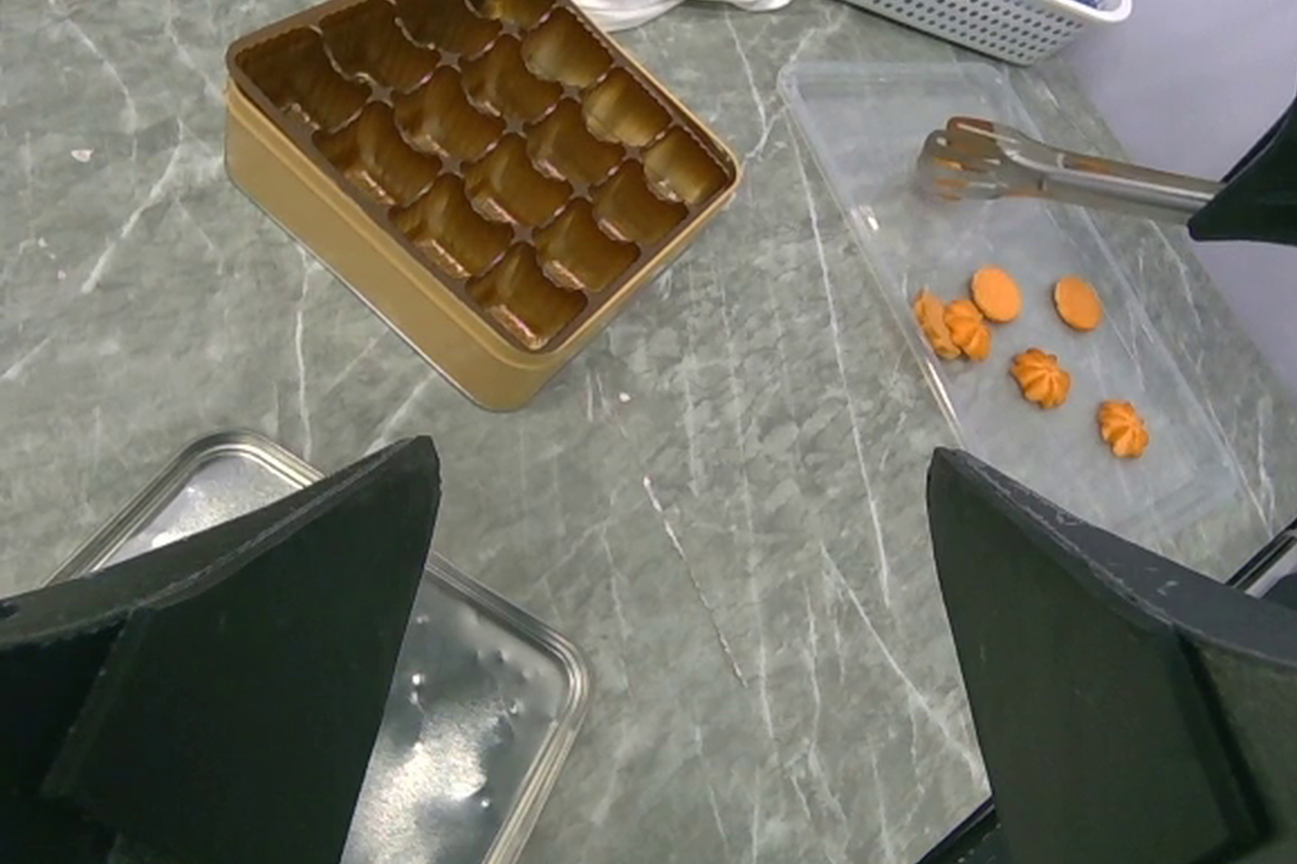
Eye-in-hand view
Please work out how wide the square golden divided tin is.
18.3 cm

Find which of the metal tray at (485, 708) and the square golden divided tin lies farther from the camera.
the square golden divided tin

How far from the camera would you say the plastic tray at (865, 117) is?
63.4 cm

